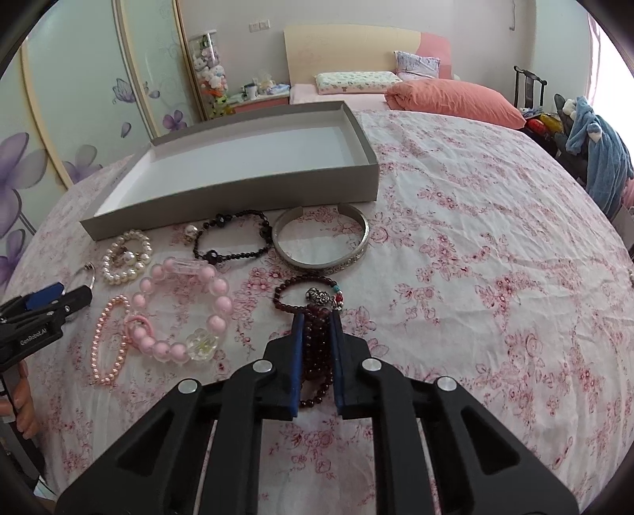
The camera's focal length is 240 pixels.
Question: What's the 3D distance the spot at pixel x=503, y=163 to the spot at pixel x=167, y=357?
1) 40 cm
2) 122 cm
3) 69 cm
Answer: 1) 40 cm

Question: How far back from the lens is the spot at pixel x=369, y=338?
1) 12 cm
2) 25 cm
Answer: 1) 12 cm

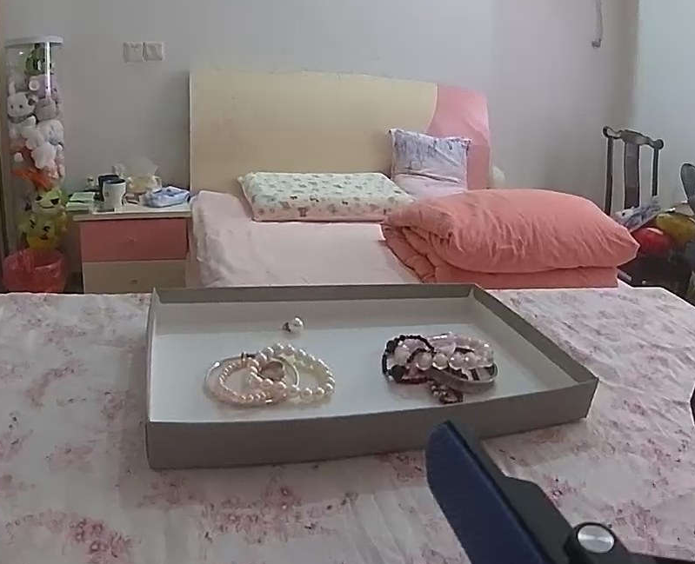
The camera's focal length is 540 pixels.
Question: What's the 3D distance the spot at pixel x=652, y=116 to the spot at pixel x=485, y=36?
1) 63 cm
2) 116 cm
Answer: 2) 116 cm

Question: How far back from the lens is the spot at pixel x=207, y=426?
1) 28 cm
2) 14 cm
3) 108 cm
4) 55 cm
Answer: 1) 28 cm

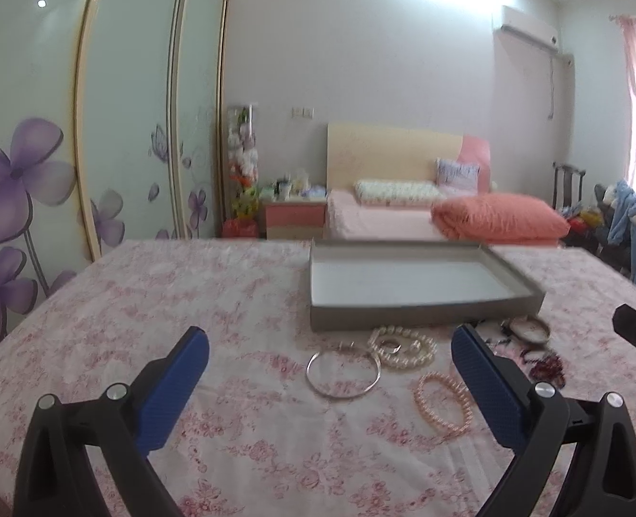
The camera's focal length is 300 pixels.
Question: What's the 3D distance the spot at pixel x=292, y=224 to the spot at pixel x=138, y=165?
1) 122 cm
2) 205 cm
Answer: 1) 122 cm

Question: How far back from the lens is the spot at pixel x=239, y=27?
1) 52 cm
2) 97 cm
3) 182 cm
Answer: 3) 182 cm

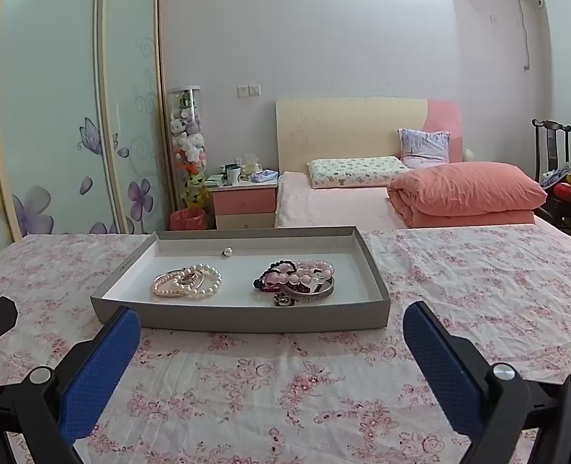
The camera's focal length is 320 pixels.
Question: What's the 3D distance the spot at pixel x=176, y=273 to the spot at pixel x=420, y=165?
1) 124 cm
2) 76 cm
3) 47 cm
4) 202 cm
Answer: 4) 202 cm

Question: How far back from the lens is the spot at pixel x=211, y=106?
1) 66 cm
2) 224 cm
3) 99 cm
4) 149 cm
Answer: 2) 224 cm

